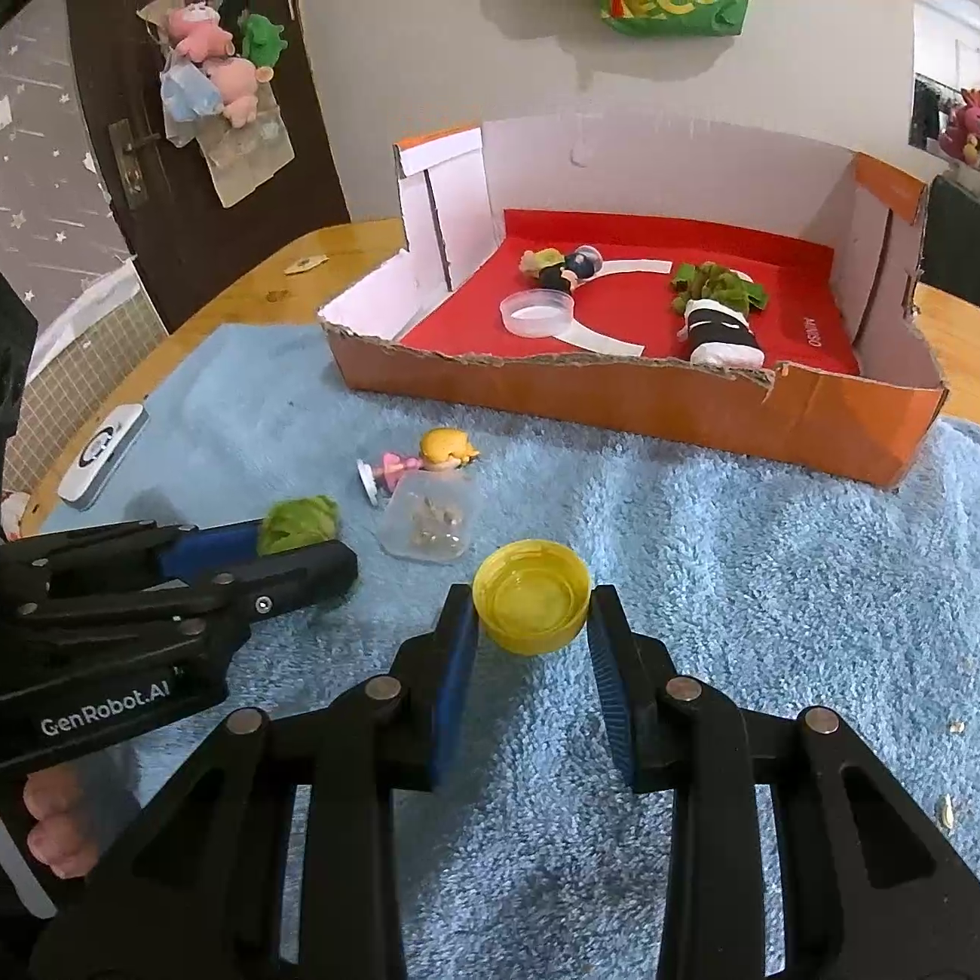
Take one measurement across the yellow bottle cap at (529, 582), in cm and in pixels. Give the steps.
True size ≈ 3.1 cm
Opposite edges: (518, 541), (550, 653)
Apparent size = √((550 − 518)² + (653 − 541)²) = 116 px
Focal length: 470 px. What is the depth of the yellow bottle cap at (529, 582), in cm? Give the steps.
Depth = focal length × true size / apparent size = 470 × 3.1 / 116 = 12.6 cm
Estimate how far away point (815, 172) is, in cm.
21.4
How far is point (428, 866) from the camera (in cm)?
9.5
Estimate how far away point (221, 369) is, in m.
0.288
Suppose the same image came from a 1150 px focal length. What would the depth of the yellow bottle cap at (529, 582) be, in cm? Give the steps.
Depth = focal length × true size / apparent size = 1150 × 3.1 / 116 = 30.7 cm
